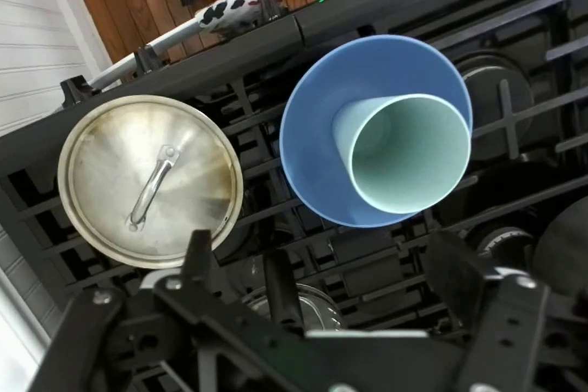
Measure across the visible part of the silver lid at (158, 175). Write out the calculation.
True size ≈ 19.3 cm
Endpoints: (69, 219), (229, 142)
Apparent size = √((229 - 69)² + (219 - 142)²) = 178 px
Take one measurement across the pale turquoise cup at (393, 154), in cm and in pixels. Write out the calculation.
True size ≈ 9.3 cm
Endpoints: (343, 160), (469, 147)
Apparent size = √((469 - 343)² + (160 - 147)²) = 127 px
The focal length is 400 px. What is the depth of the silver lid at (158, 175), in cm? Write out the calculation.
Distance = focal length · true size / apparent size = 400 · 19.3 / 178 = 43.4 cm
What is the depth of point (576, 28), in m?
0.412
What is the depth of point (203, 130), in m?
0.409
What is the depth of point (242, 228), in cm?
46.7
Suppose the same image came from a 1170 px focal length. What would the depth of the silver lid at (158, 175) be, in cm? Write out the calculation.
Distance = focal length · true size / apparent size = 1170 · 19.3 / 178 = 126.9 cm
